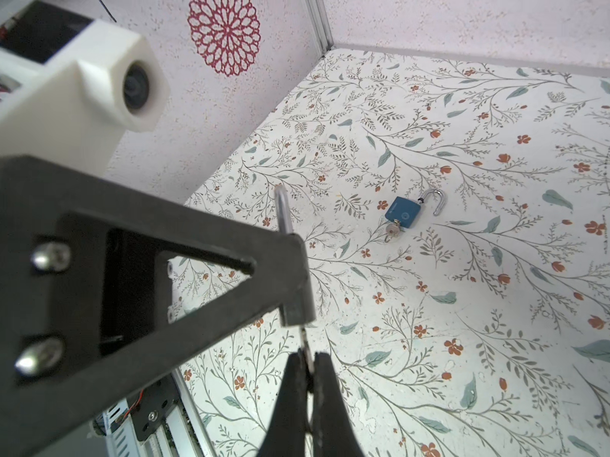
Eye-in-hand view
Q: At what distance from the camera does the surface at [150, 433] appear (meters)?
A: 0.360
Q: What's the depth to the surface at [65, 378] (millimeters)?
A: 59
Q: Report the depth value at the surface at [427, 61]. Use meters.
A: 0.509
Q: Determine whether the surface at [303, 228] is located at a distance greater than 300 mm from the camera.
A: yes
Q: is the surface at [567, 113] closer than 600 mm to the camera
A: yes
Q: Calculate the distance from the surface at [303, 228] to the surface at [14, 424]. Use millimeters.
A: 386
